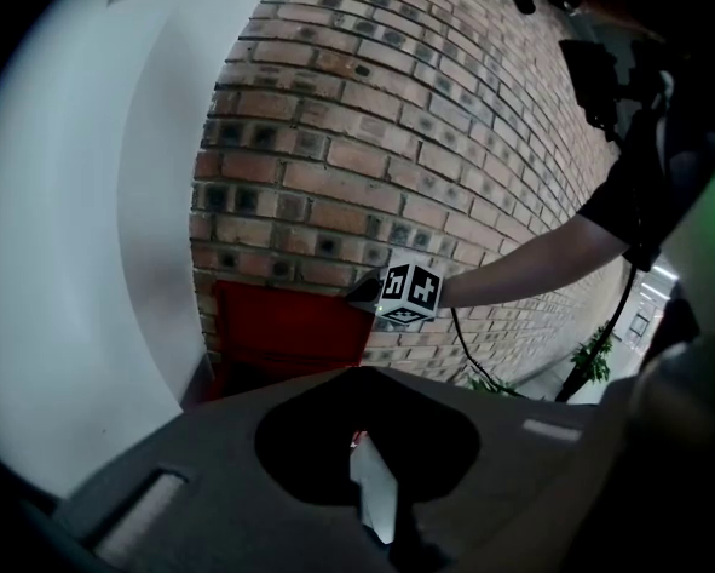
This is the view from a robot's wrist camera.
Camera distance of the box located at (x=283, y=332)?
The box located at (x=283, y=332) sits about 0.427 m away.
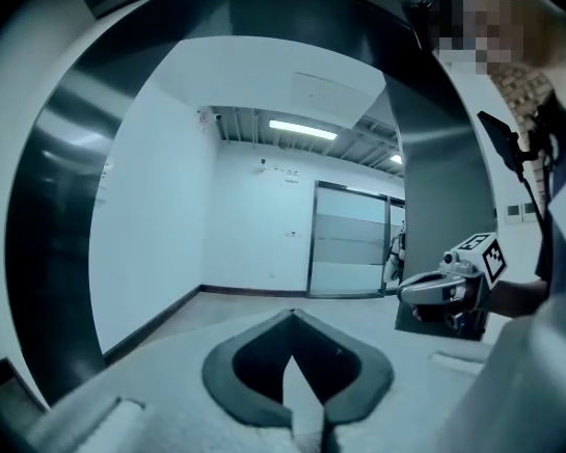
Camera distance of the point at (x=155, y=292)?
The point at (x=155, y=292) sits about 1.459 m away.
